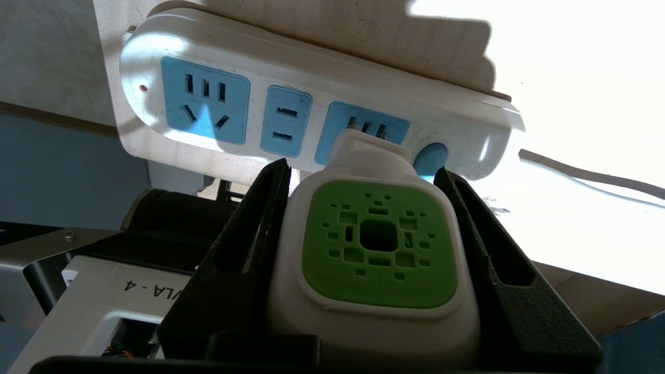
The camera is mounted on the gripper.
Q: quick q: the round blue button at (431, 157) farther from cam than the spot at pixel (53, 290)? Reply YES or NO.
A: NO
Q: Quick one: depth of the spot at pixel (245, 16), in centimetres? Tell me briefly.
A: Somewhere near 15.5 centimeters.
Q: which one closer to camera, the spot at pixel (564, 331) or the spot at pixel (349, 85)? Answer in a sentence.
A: The spot at pixel (564, 331) is the nearer one.
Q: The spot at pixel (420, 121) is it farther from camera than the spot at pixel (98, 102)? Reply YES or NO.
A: NO
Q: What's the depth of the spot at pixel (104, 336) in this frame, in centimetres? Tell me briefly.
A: Depth: 33.4 centimeters.
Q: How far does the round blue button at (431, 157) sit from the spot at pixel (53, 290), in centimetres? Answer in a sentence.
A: It's about 44.7 centimeters.
